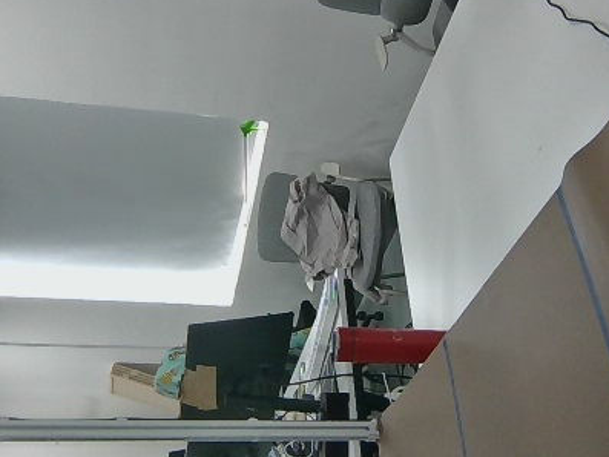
(1) depth of pixel [361, 6]
Measure in metres. Format: JSON
Solution: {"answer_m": 2.46}
(2) What depth would a depth sensor at the camera report for pixel [496, 177] (metres)? Format: JSON
Solution: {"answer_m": 1.21}
(3) I need to know: is pixel [508, 59] over 2.5 m from the camera? Format: JSON
Solution: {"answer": false}
(4) distance pixel [508, 59] and pixel [425, 233]
Measure in metres. Format: JSON
Solution: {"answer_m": 0.48}
(5) From the camera's point of view, is pixel [407, 227] more than 1 m away? Format: JSON
Solution: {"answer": true}
(6) I want to know how far pixel [571, 368] is from the camera. Measure in metres. Format: JSON
Solution: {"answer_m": 0.77}
